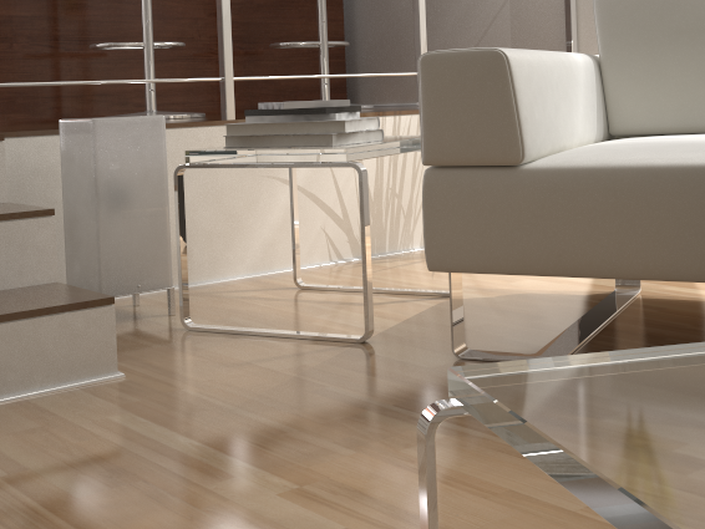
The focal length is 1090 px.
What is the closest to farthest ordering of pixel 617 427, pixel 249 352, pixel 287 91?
1. pixel 617 427
2. pixel 249 352
3. pixel 287 91

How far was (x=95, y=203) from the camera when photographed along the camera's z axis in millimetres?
2469

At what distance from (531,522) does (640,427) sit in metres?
0.52

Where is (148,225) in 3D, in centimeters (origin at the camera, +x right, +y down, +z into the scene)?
(-48, -9, 255)

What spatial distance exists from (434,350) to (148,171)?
0.82 meters

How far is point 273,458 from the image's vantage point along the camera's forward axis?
1577 millimetres

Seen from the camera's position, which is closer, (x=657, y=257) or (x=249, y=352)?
(x=657, y=257)

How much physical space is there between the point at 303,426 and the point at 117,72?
2.79m

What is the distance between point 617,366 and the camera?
1015mm

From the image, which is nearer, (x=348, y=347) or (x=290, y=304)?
(x=348, y=347)

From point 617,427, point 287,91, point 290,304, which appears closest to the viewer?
point 617,427

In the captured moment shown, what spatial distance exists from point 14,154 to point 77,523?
150 centimetres

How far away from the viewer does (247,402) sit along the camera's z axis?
1.86m

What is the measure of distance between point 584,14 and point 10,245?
8.19 feet

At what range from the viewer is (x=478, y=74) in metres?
1.85

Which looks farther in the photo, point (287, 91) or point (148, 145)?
point (287, 91)

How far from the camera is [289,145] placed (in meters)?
2.34

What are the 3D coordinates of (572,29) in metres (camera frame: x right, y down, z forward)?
(0.81, -0.86, 3.95)

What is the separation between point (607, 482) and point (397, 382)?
122 centimetres

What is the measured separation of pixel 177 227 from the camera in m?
2.42

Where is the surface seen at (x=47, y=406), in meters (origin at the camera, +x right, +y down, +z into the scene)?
(-0.52, 0.24, 1.88)

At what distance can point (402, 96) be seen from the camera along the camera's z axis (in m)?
4.75

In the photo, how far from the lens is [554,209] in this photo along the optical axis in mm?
1827
